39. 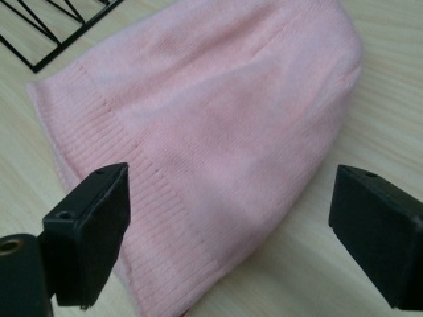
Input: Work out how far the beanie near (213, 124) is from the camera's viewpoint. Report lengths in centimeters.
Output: 17.0 centimetres
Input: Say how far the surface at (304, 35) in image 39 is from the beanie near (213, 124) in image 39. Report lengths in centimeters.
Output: 7.9 centimetres
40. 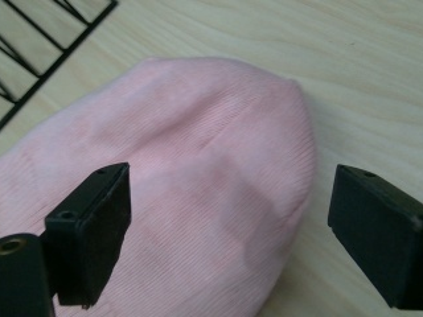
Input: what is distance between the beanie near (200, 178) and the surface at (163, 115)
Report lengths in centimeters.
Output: 4.2 centimetres
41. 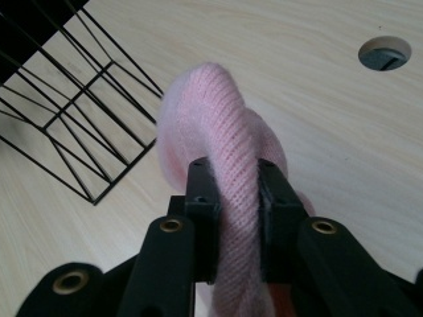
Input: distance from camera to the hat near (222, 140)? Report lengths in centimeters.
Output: 8.4 centimetres
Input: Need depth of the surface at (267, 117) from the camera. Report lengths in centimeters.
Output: 32.7 centimetres
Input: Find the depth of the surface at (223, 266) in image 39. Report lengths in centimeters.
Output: 13.6 centimetres
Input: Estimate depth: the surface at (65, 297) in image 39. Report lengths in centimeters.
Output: 6.7 centimetres
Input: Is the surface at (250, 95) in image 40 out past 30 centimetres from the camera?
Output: No
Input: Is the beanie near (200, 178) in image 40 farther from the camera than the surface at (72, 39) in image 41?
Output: No
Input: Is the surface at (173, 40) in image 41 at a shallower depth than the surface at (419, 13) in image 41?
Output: No
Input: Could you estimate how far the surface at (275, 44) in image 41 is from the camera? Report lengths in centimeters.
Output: 37.1 centimetres
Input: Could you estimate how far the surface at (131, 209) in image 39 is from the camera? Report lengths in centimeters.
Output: 16.2 centimetres
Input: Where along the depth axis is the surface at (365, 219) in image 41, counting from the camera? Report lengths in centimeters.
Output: 25.3 centimetres
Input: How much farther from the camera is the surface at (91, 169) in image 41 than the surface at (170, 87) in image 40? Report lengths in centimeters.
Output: 21.4 centimetres
